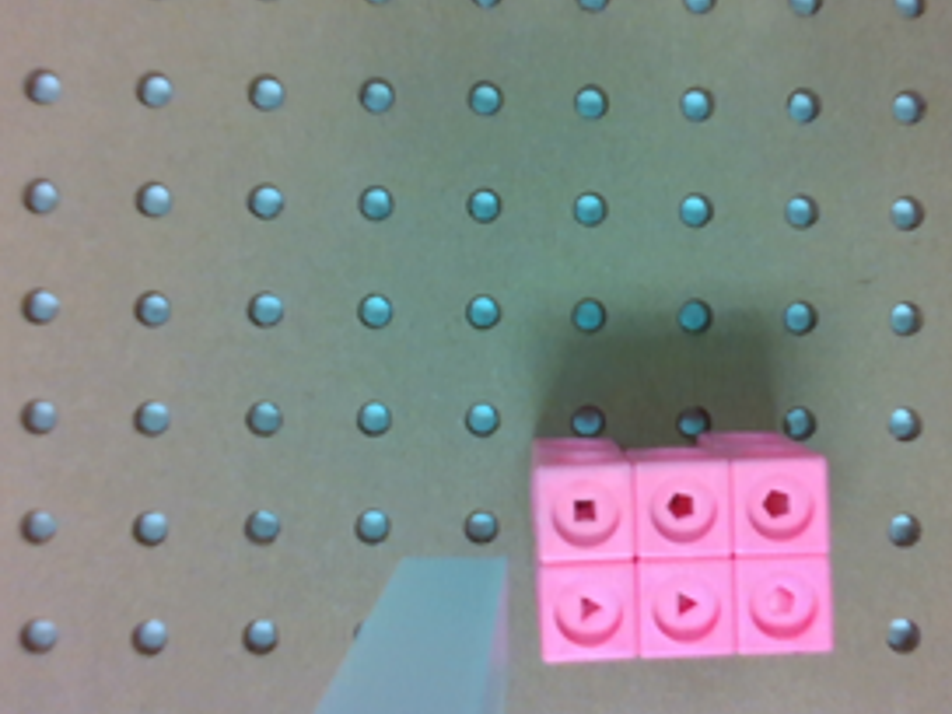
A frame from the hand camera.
estimated width of the pink block at [586, 603] = 1.9 cm
viewer distance to the pink block at [586, 603] = 21.7 cm
